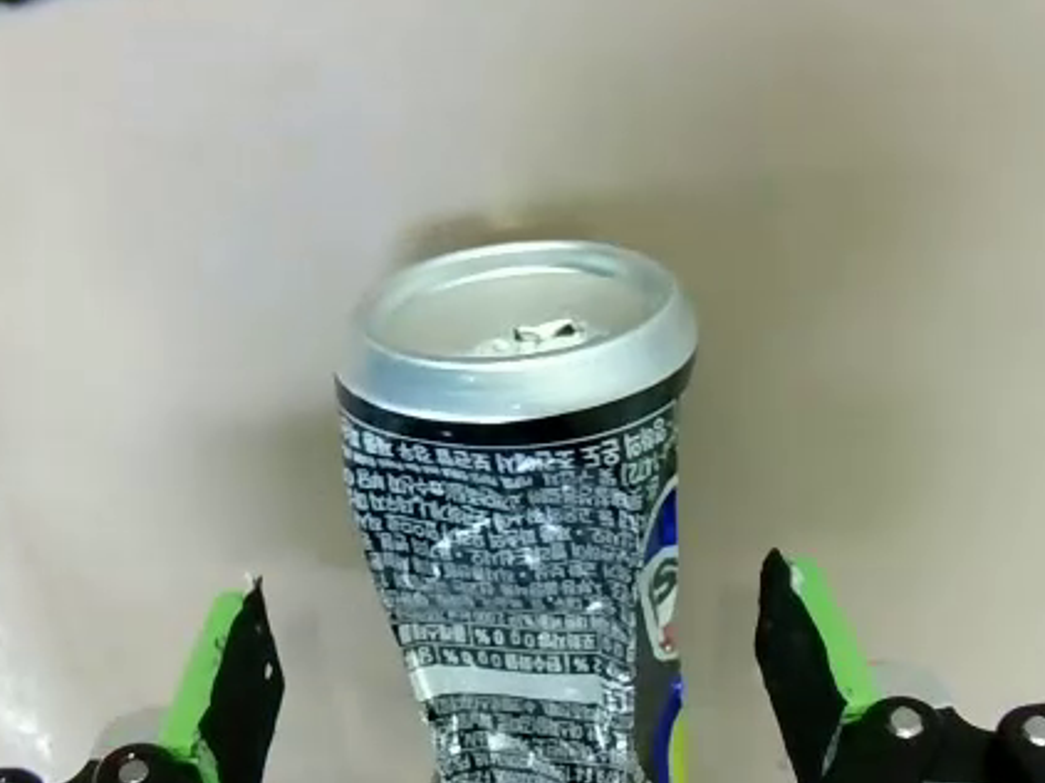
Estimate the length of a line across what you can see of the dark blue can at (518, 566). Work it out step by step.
True span ≈ 4.3 cm
Opposite edges: (370, 566), (677, 566)
Span in the image = 677 - 370 = 307 px
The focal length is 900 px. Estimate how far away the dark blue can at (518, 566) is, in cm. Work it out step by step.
Distance = focal length * true span / span in the image = 900 * 4.3 / 307 = 12.6 cm
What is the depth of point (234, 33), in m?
0.131
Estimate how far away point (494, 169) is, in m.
0.140
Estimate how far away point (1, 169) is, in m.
0.141
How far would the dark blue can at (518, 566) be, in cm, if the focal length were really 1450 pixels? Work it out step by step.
Distance = focal length * true span / span in the image = 1450 * 4.3 / 307 = 20.3 cm
